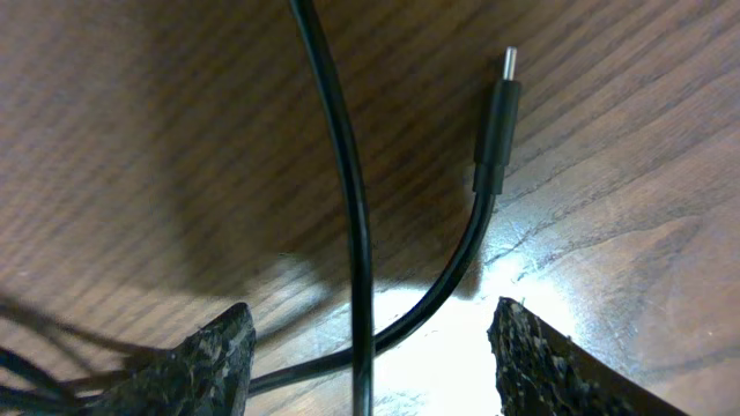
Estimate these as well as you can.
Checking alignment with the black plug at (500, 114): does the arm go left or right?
right

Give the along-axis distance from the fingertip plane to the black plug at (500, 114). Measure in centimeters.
1.6 centimeters along the approach axis.

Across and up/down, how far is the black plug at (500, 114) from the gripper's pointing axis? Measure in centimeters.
Move the gripper 3.1 centimeters right and 5.4 centimeters up.

